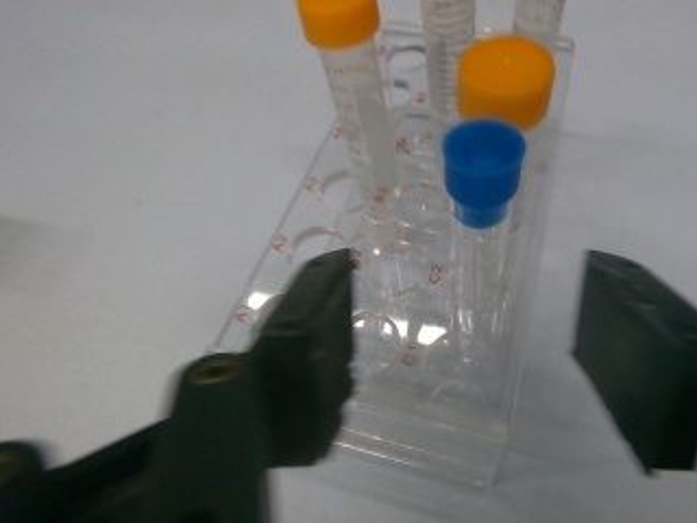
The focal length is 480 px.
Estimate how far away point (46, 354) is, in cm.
20.4
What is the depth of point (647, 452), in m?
0.076
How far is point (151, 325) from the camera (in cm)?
20.8
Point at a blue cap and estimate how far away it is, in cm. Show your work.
Pixel: (482, 144)
Opposite edges: (484, 120), (484, 227)
Size in pixels = 227 - 120 = 107 px
Physical size ≈ 2.2 cm
Distance = focal length · physical size / size in pixels = 480 · 2.2 / 107 = 9.9 cm
